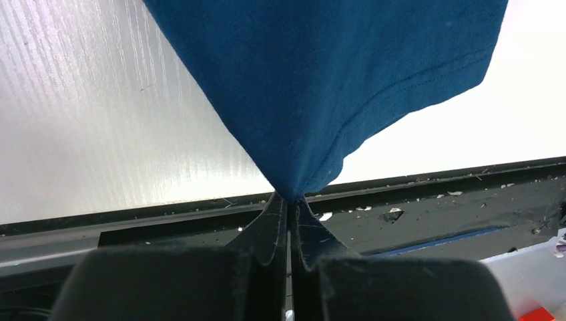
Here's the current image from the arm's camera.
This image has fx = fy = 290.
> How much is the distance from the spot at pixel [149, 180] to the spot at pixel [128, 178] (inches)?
About 0.4 inches.
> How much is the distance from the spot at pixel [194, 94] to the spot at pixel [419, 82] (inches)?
About 5.0 inches.
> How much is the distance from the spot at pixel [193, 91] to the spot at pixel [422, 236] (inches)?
About 9.6 inches.
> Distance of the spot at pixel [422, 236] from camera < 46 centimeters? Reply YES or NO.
YES.
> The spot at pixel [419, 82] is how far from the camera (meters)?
About 0.169 meters.
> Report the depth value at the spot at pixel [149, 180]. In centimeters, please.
About 15.3 centimeters.
